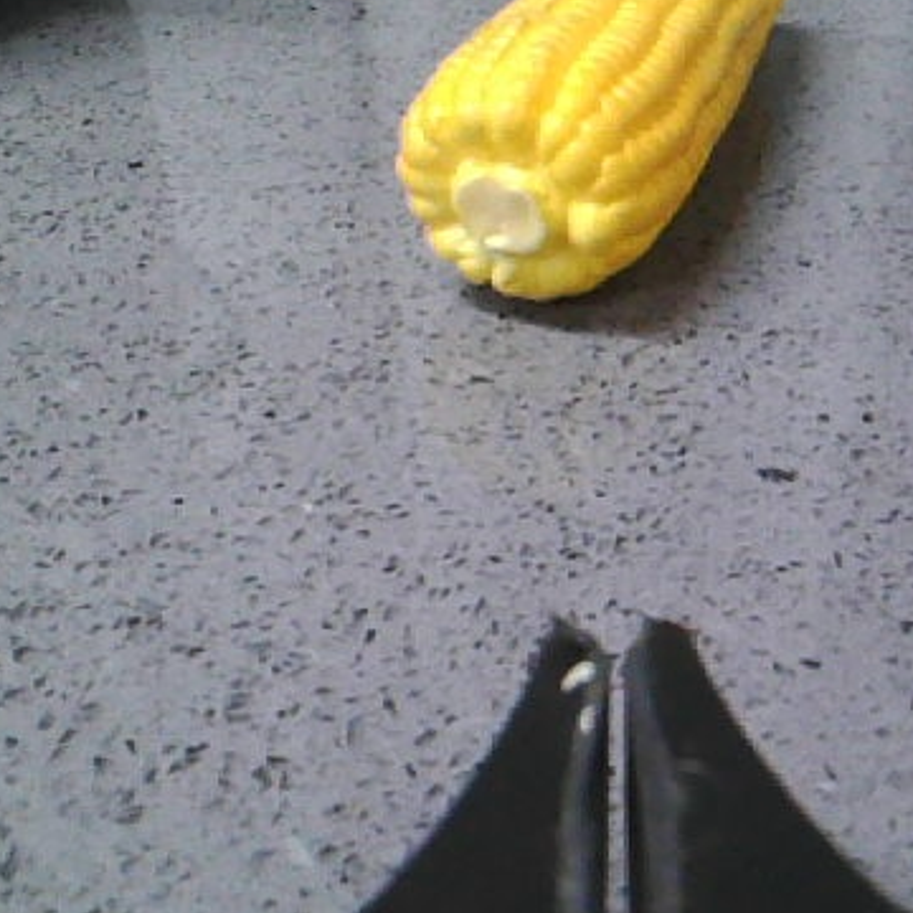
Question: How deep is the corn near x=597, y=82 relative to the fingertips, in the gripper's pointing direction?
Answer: 12.2 centimeters

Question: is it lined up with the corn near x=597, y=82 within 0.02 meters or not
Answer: no

